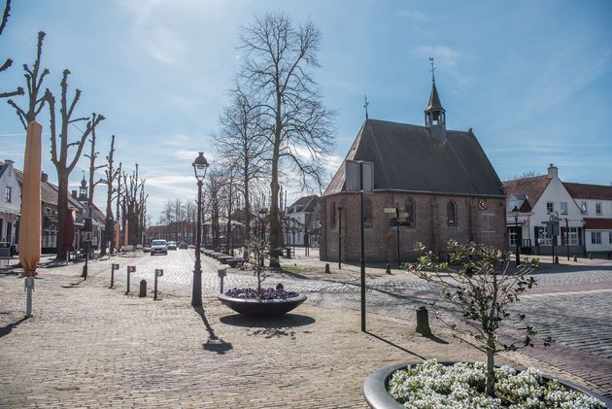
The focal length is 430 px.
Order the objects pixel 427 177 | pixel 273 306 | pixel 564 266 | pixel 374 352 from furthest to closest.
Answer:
pixel 427 177 > pixel 564 266 > pixel 273 306 > pixel 374 352

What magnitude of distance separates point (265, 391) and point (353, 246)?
26.6 metres

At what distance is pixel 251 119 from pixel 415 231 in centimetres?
1535

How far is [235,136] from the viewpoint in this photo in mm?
26984

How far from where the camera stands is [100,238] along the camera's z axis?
59.7m

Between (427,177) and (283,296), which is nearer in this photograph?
(283,296)

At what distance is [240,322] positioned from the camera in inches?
373

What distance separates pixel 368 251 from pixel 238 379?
26.0m

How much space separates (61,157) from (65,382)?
82.6 ft

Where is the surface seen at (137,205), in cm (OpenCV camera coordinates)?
(-2334, 13, 5969)

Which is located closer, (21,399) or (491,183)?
(21,399)

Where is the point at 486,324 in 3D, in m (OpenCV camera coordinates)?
(1.67, 1.12, 4.00)

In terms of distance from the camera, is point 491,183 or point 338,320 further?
point 491,183

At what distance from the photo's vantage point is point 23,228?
1032 centimetres

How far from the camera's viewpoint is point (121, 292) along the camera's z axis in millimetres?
14297

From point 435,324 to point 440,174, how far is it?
27687 millimetres

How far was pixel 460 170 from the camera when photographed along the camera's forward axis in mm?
36906

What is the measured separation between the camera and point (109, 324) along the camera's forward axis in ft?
28.8

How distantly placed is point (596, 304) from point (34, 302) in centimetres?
1542

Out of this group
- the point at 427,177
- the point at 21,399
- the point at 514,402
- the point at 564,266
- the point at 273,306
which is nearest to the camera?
the point at 514,402

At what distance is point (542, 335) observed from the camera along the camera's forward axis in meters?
8.42

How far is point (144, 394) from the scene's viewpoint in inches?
193

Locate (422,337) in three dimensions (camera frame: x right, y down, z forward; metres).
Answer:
(2.18, 2.50, 8.11)
